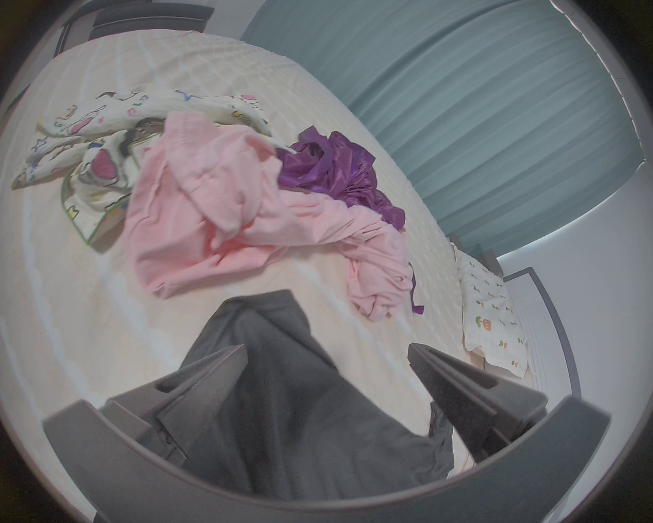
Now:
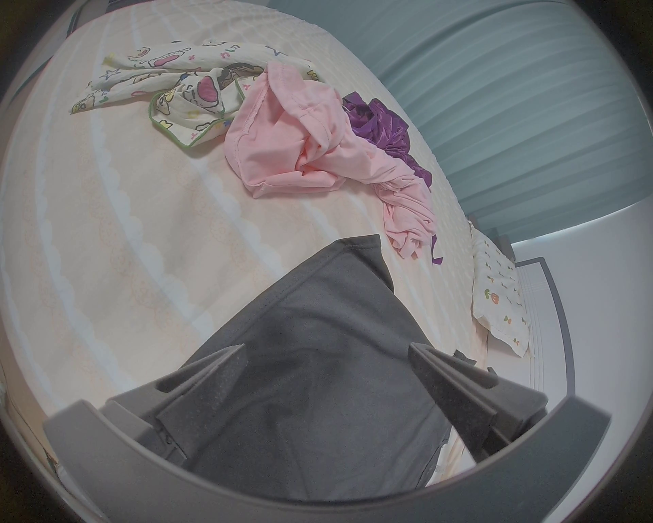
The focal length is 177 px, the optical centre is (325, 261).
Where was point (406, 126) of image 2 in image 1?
[372, 158]
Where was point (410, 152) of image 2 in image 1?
[379, 187]
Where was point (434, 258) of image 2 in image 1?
[414, 306]
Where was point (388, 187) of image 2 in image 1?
[349, 242]
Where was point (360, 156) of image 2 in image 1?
[291, 225]
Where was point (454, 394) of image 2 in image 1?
on the gripper
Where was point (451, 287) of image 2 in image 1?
[438, 329]
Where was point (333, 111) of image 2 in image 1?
[238, 173]
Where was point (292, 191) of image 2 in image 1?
[211, 280]
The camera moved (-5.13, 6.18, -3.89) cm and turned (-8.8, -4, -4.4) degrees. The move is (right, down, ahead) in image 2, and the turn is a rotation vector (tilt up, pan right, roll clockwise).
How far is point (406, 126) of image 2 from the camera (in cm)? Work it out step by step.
In image 1: (372, 158)
Lens distortion: too large to triangulate
Estimated depth ≈ 34.4 cm
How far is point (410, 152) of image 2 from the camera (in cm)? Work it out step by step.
In image 1: (379, 187)
Lens distortion: too large to triangulate
Estimated depth ≈ 50.6 cm
